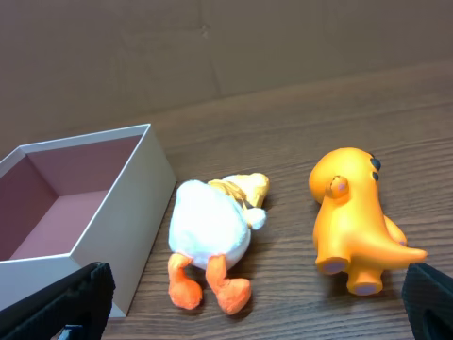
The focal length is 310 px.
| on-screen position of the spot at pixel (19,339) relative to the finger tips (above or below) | Below. |
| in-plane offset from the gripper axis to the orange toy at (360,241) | Right: 0.08 metres and down: 0.07 metres. |
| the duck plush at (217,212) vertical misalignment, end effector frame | Down: 0.07 metres. |
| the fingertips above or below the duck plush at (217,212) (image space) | Below. |
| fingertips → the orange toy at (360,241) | 0.15 metres. |
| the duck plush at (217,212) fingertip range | 0.17 metres. |
